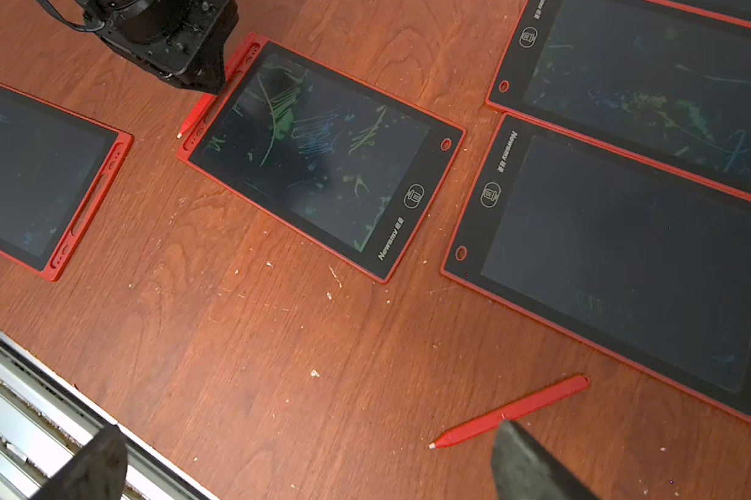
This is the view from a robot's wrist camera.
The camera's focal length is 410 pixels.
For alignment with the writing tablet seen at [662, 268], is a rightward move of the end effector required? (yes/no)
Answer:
yes
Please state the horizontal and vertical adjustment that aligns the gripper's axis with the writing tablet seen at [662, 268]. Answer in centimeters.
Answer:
25.0 to the right, 7.7 down
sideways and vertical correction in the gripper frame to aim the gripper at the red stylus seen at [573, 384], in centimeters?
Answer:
17.5 to the right, 13.4 down
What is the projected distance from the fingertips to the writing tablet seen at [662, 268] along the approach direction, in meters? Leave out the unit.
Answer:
0.191
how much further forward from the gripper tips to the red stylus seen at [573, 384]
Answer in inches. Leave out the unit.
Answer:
5.6
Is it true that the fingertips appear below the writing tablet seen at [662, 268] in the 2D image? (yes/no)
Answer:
yes
